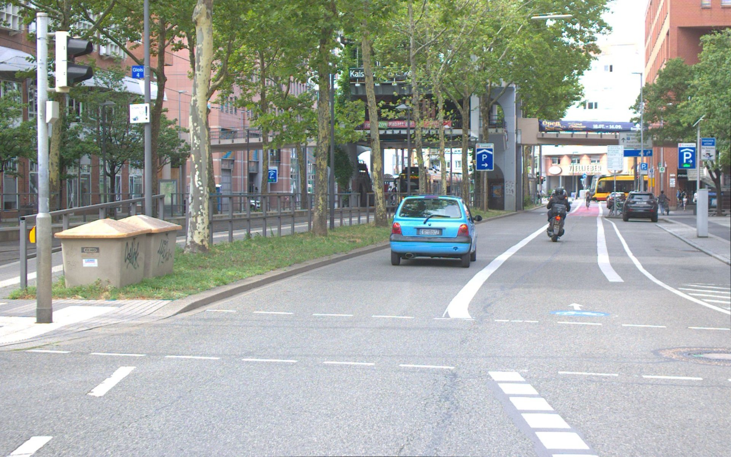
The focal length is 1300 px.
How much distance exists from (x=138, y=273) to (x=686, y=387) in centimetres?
894

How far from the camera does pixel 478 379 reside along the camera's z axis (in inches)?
422

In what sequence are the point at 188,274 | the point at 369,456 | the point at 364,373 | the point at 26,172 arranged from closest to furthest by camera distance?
the point at 369,456, the point at 364,373, the point at 188,274, the point at 26,172

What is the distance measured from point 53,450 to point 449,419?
266 cm

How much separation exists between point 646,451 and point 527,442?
2.42ft

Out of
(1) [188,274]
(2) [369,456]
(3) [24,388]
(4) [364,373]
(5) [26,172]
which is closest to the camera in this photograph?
(2) [369,456]

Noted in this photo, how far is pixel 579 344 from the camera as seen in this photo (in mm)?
13136

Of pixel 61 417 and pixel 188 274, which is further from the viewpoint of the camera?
pixel 188 274

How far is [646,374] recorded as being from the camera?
1124cm

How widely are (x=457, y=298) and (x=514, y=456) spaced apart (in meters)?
10.5

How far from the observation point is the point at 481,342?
1323 centimetres

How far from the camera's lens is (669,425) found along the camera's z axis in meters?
8.70

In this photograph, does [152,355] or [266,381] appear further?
[152,355]

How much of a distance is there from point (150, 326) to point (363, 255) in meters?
14.3

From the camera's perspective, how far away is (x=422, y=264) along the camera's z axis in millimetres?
25682

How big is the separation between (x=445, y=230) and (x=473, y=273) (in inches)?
63.0

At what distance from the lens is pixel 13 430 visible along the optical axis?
8.17 meters

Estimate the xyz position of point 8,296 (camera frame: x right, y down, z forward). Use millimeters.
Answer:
(-4541, 926, 16704)

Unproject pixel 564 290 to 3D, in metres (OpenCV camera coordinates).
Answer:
(3.07, 1.02, 19.90)

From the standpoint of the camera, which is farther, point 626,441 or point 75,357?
point 75,357

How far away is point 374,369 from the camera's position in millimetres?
11141

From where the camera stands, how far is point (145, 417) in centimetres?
856

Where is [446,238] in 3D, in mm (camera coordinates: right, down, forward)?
(1557, 274, 24524)
